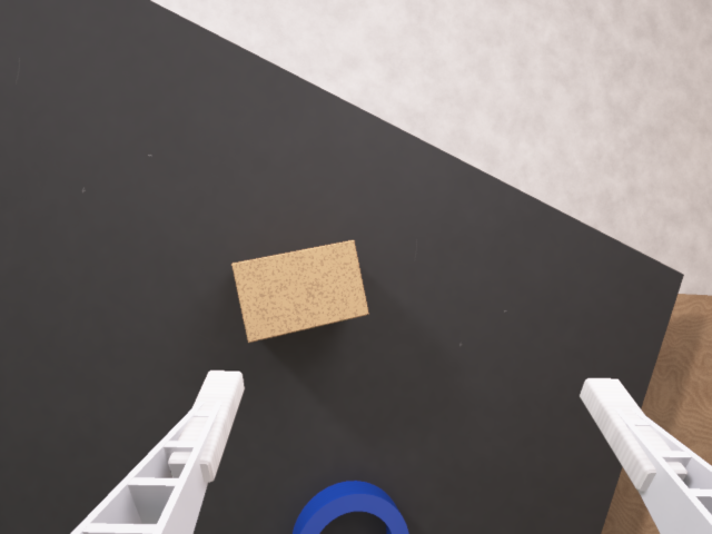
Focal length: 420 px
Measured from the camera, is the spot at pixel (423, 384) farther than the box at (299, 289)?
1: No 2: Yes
2: Yes
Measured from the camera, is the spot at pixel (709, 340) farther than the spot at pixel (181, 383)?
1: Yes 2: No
1: Yes
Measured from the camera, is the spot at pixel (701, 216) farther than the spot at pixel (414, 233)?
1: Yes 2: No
1: Yes
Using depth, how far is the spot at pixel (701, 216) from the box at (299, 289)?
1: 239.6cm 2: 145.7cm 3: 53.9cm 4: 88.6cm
2: 145.7cm
